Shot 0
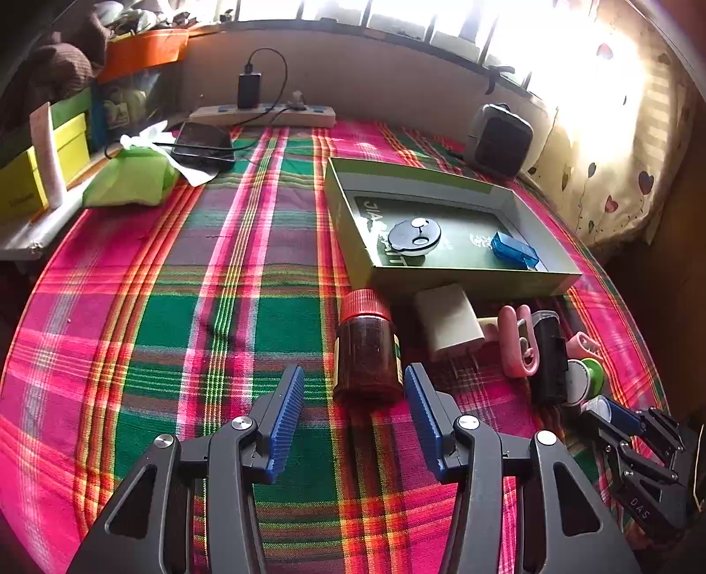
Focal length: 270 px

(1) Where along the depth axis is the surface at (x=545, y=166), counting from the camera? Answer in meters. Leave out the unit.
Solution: 0.524
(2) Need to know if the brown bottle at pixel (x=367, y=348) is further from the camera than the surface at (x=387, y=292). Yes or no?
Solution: no
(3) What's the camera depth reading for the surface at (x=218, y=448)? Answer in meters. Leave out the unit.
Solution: 0.062
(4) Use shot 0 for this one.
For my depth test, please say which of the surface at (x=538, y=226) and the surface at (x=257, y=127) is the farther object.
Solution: surface at (x=257, y=127)
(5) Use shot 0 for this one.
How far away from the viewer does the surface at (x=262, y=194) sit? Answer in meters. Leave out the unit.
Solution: 0.224
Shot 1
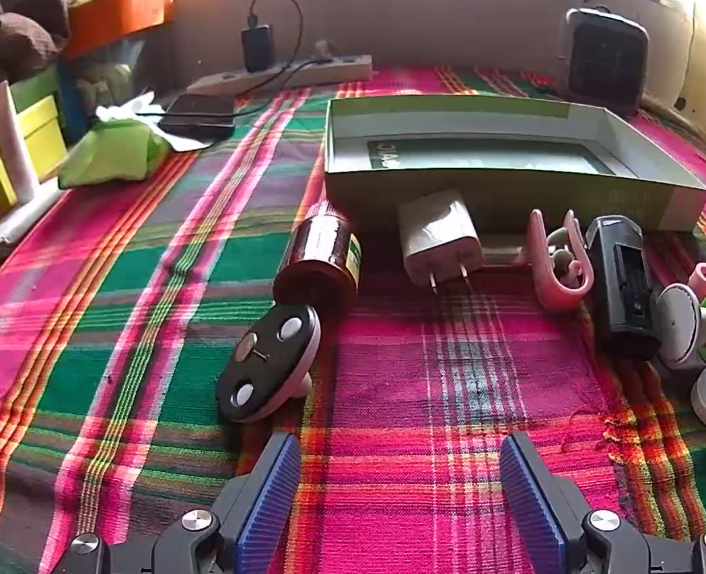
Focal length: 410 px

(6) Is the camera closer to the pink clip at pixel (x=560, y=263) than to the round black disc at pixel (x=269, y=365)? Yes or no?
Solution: no
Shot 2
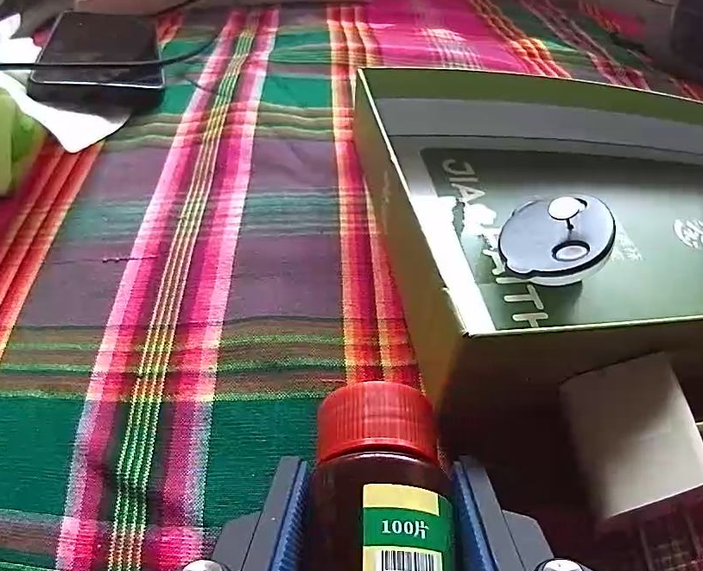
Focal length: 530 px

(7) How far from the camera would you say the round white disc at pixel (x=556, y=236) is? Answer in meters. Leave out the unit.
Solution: 0.165
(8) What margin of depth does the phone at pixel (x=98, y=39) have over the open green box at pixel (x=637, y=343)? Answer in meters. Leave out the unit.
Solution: 0.162
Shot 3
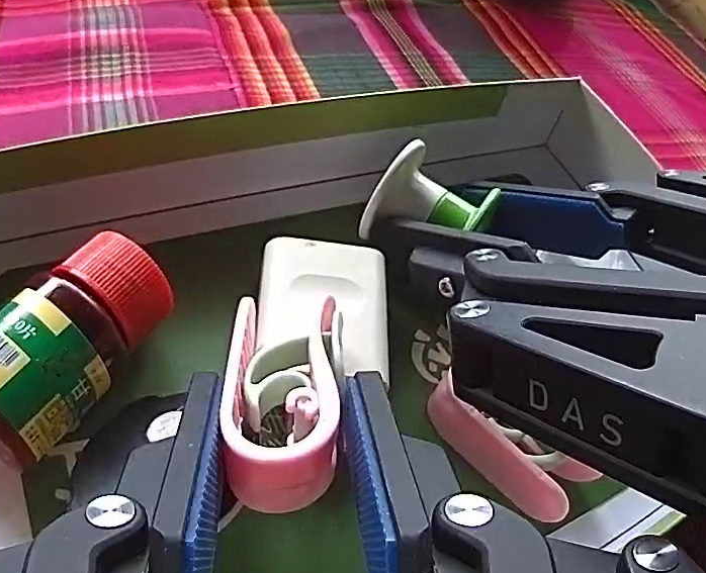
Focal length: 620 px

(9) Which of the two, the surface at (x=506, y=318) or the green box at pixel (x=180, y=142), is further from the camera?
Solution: green box at pixel (x=180, y=142)
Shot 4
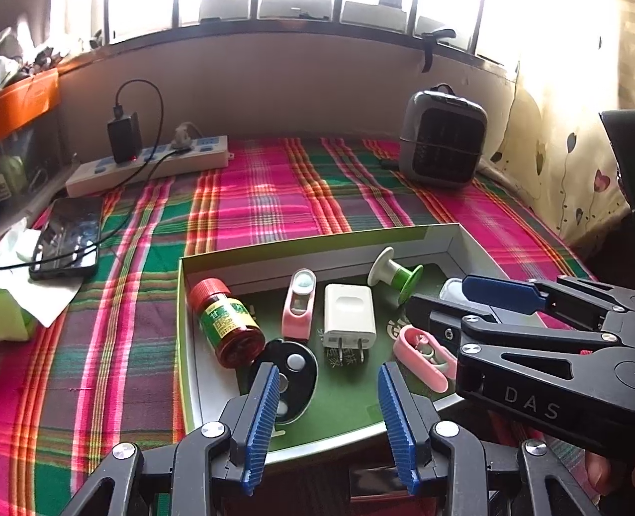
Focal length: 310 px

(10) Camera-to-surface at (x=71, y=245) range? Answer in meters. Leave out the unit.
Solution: 0.232
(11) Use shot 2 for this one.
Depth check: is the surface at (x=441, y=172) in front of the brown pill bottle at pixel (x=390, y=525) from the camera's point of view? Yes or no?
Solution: no
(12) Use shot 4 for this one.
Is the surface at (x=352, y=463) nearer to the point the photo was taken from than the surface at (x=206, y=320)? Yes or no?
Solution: yes
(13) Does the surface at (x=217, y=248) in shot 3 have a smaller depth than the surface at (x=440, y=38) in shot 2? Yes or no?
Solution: yes
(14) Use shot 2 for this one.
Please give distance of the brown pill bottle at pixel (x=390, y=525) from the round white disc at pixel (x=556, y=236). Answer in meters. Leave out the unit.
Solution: 0.113
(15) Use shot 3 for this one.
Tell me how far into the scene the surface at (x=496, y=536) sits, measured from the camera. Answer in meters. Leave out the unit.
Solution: 0.077
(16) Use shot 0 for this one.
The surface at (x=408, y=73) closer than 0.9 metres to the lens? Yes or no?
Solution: yes
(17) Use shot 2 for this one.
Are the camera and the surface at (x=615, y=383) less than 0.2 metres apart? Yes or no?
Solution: yes
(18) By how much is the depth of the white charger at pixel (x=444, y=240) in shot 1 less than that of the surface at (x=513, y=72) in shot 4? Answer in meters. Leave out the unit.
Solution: 0.313
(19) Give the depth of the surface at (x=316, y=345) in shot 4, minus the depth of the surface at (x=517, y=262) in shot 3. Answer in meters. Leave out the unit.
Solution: 0.062
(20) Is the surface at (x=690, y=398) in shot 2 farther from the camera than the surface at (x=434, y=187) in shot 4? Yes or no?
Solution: no
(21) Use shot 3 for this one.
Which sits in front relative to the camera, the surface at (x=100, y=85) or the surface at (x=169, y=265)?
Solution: surface at (x=169, y=265)
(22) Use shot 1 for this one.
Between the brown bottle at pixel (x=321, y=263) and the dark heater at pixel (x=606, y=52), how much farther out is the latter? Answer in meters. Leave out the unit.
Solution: 0.219
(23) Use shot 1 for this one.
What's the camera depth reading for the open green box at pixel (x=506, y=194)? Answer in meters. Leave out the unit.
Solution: 0.191
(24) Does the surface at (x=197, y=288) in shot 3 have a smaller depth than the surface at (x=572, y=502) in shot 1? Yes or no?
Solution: no
